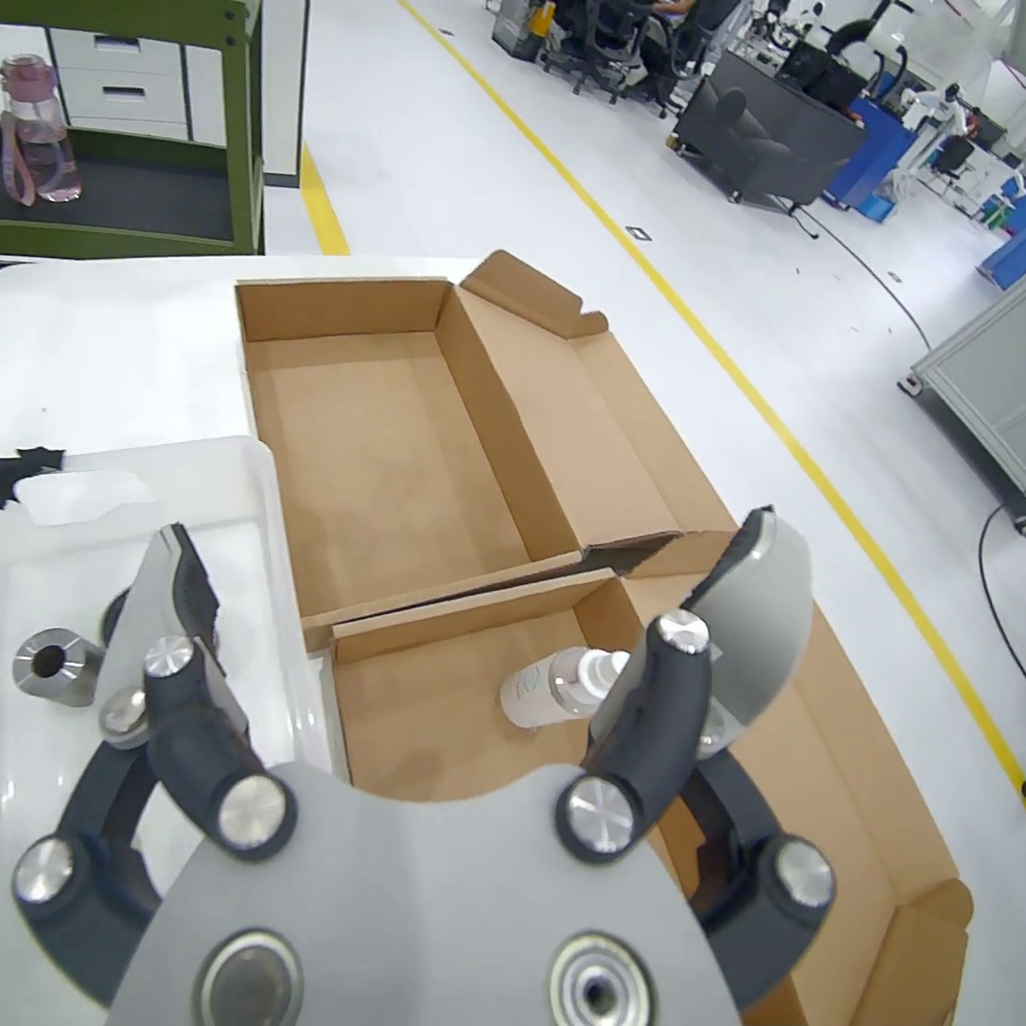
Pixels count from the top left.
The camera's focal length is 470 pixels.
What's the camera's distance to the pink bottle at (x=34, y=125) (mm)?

703 mm

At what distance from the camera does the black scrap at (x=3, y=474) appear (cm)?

25.6 cm

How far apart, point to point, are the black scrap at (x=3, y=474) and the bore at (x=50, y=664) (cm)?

11.3 cm

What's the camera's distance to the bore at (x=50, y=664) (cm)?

26.1 cm

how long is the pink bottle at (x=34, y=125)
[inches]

8.7 in

